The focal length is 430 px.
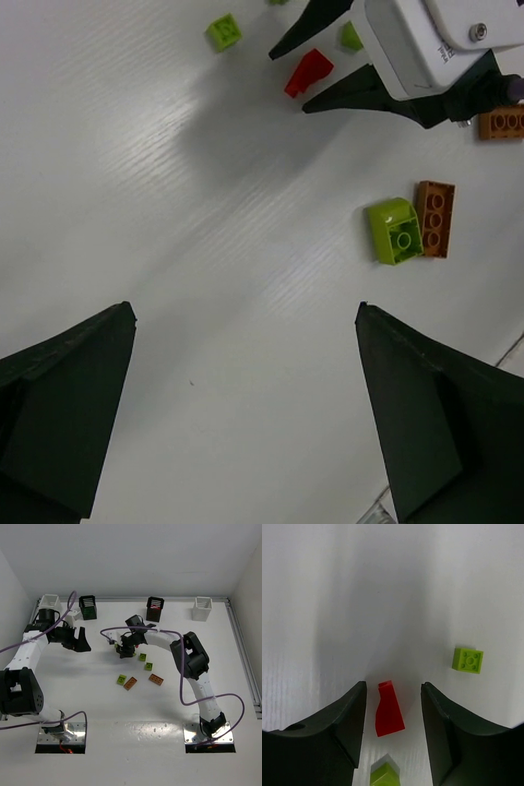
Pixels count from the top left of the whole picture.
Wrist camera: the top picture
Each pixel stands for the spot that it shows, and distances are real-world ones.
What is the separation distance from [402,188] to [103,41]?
9.68 inches

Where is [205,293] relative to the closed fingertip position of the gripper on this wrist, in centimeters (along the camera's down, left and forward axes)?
(0.3, 3.4, 15.0)

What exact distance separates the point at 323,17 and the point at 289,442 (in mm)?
298

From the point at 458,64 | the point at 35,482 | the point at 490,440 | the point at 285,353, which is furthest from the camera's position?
the point at 285,353

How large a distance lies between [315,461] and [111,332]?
0.278m

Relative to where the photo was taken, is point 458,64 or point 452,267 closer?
point 458,64

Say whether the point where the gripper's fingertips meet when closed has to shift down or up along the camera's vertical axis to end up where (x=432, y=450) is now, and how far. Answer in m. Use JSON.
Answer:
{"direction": "down", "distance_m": 0.019}

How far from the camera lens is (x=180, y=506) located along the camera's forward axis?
0.308 m

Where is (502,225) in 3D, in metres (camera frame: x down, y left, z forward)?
(-0.035, -0.230, 0.406)

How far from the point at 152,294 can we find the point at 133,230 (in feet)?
0.143

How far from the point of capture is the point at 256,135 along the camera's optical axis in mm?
302

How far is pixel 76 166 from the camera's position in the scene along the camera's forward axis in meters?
0.260

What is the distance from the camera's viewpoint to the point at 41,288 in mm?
259

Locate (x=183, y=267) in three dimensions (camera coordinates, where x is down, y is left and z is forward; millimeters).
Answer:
(4, 53, 292)

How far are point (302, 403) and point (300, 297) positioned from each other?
8.6 centimetres

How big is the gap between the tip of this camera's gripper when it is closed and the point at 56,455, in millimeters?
71

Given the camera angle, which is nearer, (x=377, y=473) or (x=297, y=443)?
(x=297, y=443)

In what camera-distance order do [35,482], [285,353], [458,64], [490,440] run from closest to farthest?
[490,440], [35,482], [458,64], [285,353]

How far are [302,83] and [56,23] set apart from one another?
158 mm

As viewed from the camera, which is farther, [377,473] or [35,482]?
[377,473]

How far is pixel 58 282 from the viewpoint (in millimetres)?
262

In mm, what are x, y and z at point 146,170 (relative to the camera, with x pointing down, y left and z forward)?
(-59, 74, 276)

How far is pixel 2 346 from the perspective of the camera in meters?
0.254

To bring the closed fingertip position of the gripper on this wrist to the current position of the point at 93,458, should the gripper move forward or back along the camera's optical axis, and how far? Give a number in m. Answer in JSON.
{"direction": "back", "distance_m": 0.034}

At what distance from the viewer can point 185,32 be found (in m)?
0.276

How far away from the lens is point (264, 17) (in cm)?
29.5

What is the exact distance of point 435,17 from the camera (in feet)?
0.490
